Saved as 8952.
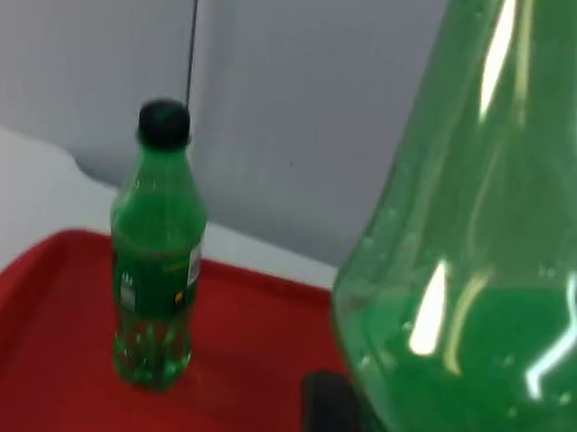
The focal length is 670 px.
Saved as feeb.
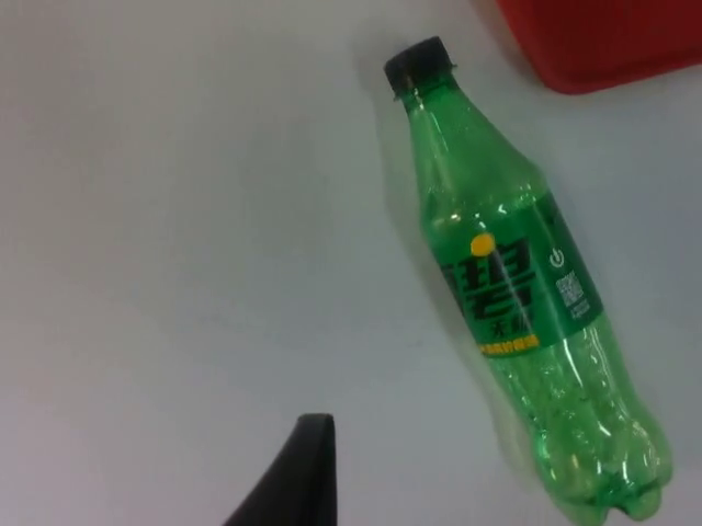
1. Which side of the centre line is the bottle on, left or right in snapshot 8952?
left
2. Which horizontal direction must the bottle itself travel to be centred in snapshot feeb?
left
